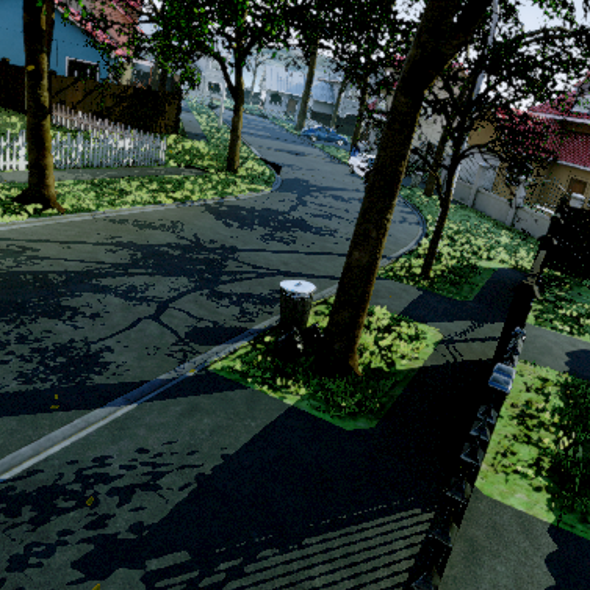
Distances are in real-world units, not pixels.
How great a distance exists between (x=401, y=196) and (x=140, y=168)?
13685mm

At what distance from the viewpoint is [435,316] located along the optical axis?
1136 centimetres

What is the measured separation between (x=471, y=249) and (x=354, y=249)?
1228cm

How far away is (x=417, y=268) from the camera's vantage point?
1448 cm

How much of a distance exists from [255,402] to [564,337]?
8030mm

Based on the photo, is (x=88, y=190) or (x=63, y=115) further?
(x=63, y=115)

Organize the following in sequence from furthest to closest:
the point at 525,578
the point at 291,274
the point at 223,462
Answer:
the point at 291,274 > the point at 223,462 > the point at 525,578

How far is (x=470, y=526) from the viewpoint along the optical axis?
18.7ft

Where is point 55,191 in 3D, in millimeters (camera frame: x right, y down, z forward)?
(-6578, -2948, 14629)

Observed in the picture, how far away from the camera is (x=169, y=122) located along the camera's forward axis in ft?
99.9

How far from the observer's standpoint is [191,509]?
5479 mm

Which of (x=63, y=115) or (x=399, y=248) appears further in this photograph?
(x=63, y=115)

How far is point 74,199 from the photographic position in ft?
49.2

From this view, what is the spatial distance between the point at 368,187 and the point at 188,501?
469 centimetres

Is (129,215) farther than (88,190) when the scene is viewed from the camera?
No

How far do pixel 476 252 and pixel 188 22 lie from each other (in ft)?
40.5

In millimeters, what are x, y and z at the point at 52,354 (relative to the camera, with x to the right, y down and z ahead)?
(-3466, 822, 7815)

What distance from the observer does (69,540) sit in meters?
5.02

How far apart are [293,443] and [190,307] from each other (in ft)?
13.9

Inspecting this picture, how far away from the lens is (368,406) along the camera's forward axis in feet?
25.1

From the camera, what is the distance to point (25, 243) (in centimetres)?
1151

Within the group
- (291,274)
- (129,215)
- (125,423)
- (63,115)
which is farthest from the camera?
(63,115)

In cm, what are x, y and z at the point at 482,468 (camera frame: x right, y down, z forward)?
(254, 231, 666)
